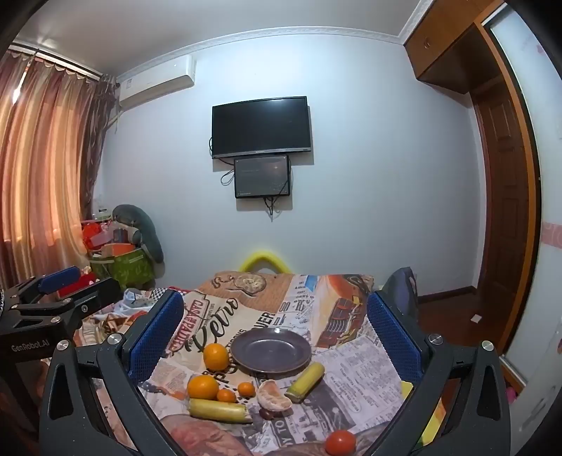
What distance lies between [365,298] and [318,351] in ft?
1.074

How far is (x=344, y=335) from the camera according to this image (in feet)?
1.720

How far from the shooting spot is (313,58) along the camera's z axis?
1352mm

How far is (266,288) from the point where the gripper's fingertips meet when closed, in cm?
72.2

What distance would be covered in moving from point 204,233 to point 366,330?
1418mm

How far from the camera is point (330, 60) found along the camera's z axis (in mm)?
1340

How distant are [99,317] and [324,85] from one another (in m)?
2.024

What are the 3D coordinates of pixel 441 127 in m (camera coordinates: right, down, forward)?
(1.453, -0.913, 1.313)

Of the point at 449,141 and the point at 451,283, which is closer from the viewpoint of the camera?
the point at 449,141

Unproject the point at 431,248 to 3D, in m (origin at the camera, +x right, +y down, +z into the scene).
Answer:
(1.318, 0.136, 1.486)

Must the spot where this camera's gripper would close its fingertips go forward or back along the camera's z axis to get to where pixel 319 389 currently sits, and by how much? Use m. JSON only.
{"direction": "forward", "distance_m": 0.218}

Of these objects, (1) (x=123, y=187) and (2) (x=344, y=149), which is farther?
(1) (x=123, y=187)

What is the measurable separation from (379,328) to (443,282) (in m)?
2.112

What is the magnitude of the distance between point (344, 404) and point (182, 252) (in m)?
1.682

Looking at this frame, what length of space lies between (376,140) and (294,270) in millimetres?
1184

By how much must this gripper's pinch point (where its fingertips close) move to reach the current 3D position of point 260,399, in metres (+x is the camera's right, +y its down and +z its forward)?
(-0.026, 0.257, 0.168)

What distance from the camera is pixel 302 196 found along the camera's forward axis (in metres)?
1.543

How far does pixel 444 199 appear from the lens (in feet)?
4.620

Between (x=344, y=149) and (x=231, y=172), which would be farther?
(x=231, y=172)

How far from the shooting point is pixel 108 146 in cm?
164.9

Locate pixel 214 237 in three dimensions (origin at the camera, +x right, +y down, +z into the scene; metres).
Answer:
(-0.475, 0.041, 1.656)

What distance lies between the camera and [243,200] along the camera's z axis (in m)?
1.593

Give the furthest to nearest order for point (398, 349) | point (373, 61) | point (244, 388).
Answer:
point (373, 61), point (244, 388), point (398, 349)

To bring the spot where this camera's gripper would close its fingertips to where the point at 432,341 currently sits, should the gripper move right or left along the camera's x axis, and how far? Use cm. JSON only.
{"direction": "right", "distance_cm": 6.3}

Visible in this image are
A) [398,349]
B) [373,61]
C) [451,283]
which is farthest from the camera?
[451,283]

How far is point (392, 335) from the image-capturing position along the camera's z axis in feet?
0.268

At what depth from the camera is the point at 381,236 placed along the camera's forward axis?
1519 mm
